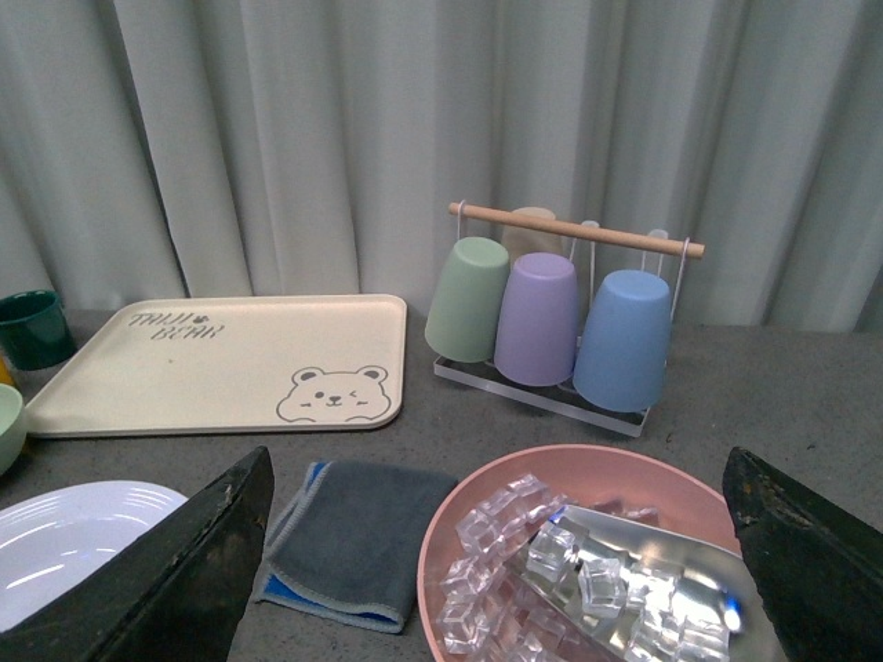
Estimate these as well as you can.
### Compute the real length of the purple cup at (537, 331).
121 mm

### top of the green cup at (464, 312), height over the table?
163 mm

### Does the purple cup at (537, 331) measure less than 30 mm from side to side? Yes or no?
no

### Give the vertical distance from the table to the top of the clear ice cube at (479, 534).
84 mm

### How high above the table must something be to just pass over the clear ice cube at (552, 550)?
89 mm

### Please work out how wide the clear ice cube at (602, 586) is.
24 mm

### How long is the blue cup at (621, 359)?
121 mm

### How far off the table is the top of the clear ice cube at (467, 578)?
70 mm

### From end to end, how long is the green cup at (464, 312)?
121 mm

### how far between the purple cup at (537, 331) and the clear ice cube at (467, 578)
231 mm

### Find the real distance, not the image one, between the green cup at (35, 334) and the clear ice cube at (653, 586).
678 mm

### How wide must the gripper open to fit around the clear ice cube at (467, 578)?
29 mm

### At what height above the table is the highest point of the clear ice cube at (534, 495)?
90 mm

